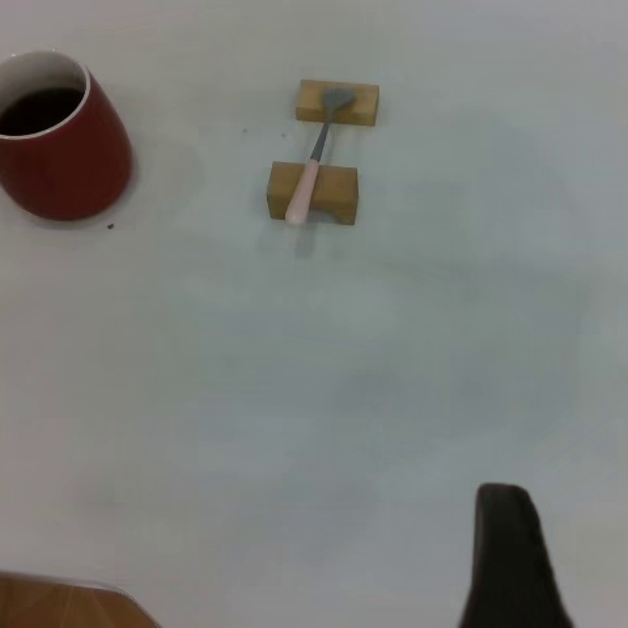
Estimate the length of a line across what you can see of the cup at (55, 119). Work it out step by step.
True span ≈ 10.0 cm
Endpoints: (7, 192), (88, 72)
Span in the image = √((88 − 7)² + (192 − 72)²) = 145 px
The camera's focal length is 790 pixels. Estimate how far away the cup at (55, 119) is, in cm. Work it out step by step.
Distance from the camera = focal length × true span ÷ span in the image = 790 × 10.0 ÷ 145 = 54.5 cm
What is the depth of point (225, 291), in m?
0.543
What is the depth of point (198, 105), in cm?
62.2
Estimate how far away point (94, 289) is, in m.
0.544
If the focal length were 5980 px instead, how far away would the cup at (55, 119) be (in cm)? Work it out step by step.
Distance from the camera = focal length × true span ÷ span in the image = 5980 × 10.0 ÷ 145 = 412.4 cm
